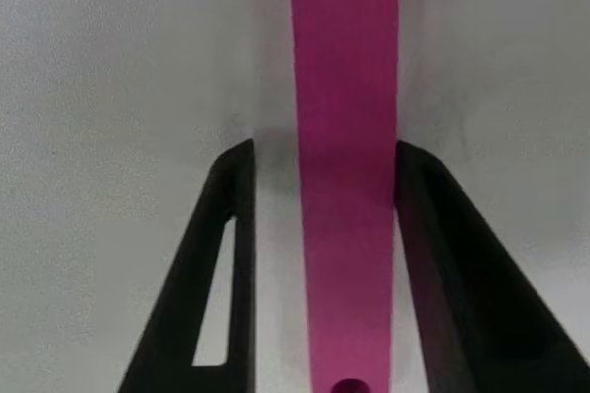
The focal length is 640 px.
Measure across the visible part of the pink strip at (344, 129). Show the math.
Physical size ≈ 1.6 cm
Endpoints: (299, 132), (395, 127)
Apparent size = √((395 − 299)² + (132 − 127)²) = 96 px
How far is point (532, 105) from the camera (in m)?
0.12
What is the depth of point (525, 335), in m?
0.08
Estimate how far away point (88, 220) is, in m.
0.13
